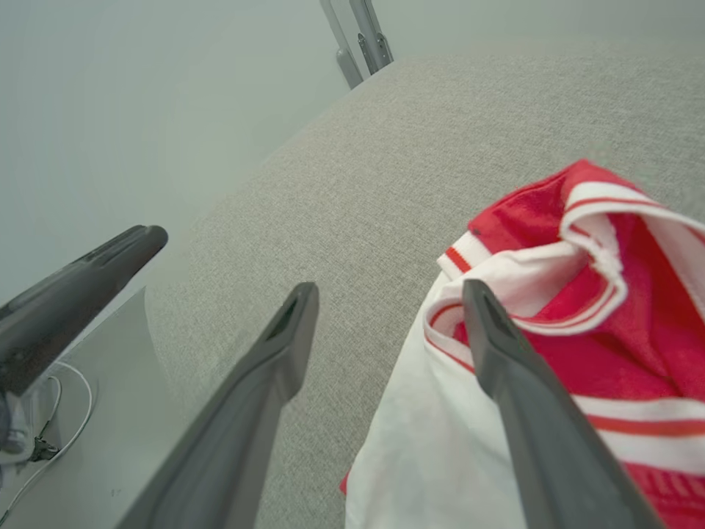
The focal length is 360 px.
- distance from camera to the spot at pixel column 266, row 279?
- ~11.4 inches.
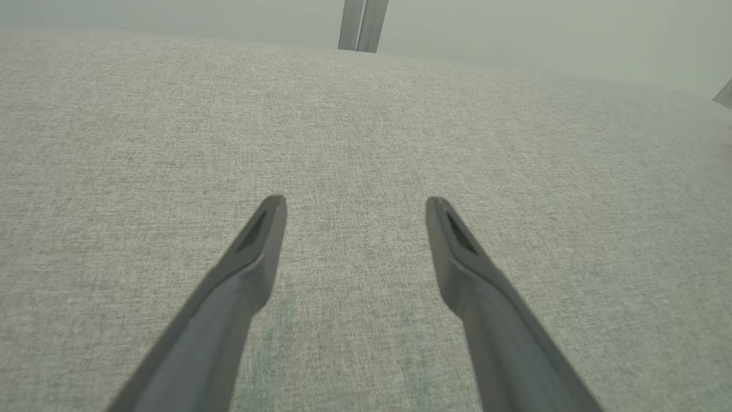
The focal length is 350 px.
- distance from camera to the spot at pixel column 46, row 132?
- ~6.5 inches.
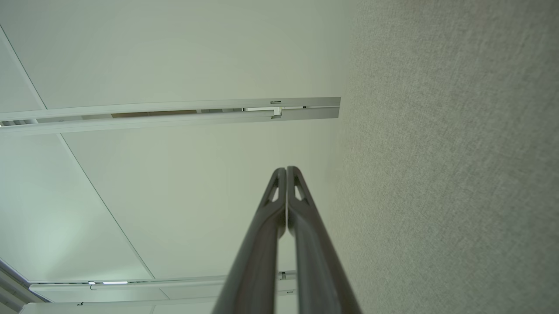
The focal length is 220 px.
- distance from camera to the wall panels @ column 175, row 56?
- ~24.7 inches.
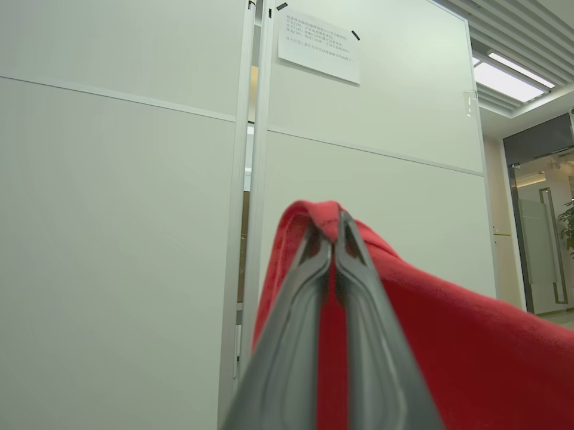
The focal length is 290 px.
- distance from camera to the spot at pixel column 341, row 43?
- ~39.5 inches.
